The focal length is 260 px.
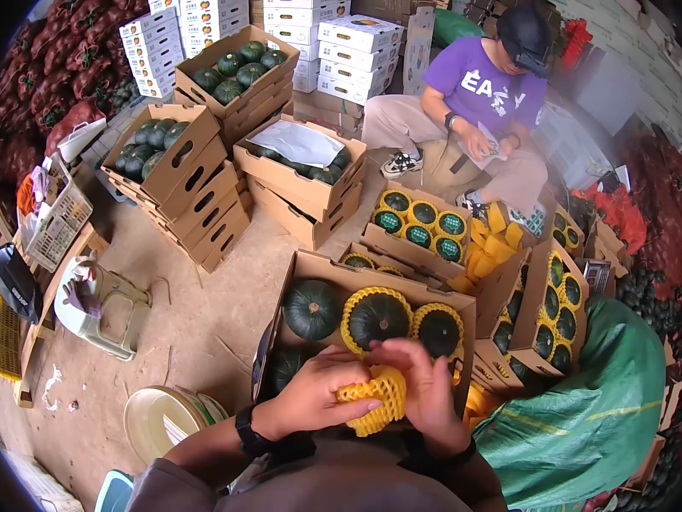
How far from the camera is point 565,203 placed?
3.834 feet

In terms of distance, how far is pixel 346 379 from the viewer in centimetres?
22.9

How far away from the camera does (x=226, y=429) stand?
0.765 ft

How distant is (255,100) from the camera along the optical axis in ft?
2.201

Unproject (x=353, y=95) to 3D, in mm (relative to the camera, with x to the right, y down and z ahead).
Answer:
(52, -709, 1003)

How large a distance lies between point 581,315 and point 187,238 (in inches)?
47.53

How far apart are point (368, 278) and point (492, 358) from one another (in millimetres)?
426

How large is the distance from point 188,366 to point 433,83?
4.063ft

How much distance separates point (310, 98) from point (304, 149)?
62.4cm

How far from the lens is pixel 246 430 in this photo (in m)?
0.228

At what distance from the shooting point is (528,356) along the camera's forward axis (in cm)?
51.2

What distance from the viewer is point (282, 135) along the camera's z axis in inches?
29.53

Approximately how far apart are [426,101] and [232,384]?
1.140 m

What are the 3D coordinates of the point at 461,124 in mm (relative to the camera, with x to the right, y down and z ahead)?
(375, -410, 682)

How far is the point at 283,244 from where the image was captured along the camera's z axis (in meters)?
0.912

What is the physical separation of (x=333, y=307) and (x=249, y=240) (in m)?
0.637

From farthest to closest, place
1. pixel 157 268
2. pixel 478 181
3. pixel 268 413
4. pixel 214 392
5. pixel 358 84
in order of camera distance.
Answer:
1. pixel 478 181
2. pixel 358 84
3. pixel 157 268
4. pixel 214 392
5. pixel 268 413

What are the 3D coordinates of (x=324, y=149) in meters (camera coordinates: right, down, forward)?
(-0.051, -0.323, 0.748)

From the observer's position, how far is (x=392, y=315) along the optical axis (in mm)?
427

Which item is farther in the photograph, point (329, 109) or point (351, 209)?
point (329, 109)

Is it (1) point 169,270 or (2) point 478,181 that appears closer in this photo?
(1) point 169,270

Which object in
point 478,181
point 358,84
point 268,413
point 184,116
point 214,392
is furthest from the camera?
point 478,181
